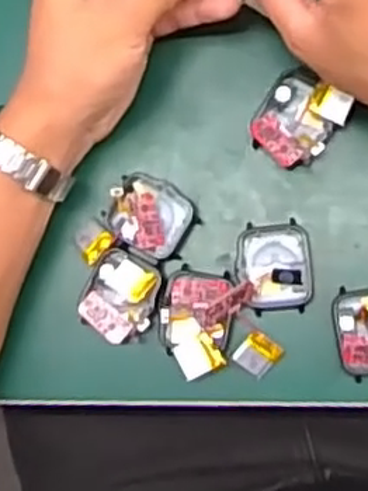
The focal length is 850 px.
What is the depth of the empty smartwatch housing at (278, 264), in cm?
45.3
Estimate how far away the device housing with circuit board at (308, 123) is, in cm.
45.3
